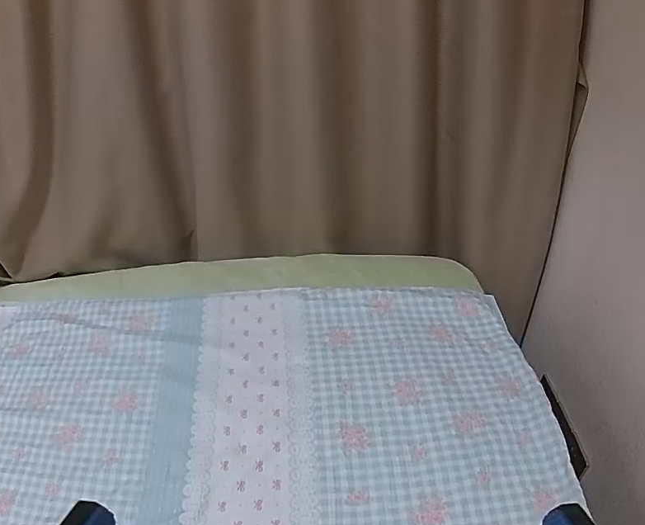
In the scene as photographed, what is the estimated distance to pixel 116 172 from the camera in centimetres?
93.9

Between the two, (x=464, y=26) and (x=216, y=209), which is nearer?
(x=464, y=26)

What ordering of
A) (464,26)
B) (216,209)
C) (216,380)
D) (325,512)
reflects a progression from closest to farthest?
(325,512) < (216,380) < (464,26) < (216,209)

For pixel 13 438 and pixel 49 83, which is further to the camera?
pixel 49 83

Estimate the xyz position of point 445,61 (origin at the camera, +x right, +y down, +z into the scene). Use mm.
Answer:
(235, -402, 923)

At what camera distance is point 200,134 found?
37.24 inches

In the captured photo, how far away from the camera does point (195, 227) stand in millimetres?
1065

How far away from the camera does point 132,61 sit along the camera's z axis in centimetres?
83.4

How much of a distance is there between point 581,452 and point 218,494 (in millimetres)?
687

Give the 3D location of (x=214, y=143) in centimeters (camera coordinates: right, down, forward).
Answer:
(-20.6, -23.5, 95.0)

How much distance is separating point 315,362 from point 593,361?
53.0 cm

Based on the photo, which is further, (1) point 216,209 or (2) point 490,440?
(1) point 216,209

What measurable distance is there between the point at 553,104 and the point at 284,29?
1.733 ft

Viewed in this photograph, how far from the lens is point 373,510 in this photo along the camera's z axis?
1.817 feet

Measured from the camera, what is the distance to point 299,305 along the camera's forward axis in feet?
2.90

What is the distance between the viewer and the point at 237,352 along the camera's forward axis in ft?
2.58

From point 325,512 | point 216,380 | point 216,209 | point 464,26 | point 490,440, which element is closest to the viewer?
point 325,512

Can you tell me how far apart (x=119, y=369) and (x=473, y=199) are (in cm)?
76.8

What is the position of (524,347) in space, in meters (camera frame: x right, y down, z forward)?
(0.490, 0.191, 1.151)

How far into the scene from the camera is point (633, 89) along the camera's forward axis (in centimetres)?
72.1

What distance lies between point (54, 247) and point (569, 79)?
1104mm

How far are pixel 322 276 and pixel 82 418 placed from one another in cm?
51.1

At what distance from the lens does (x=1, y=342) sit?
0.81 m
